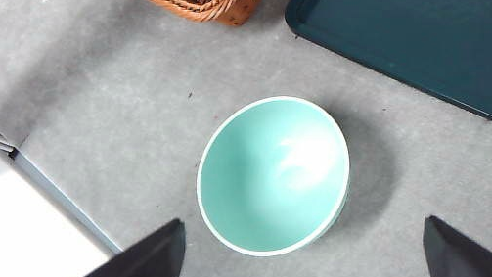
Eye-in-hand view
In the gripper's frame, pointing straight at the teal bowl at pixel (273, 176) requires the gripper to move down.
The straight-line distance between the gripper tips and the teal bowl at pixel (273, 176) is 25.6 cm.
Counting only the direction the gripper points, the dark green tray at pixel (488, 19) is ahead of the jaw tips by 27.1 cm.
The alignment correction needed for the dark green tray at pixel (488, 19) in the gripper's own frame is 15.3 cm right and 2.2 cm up.
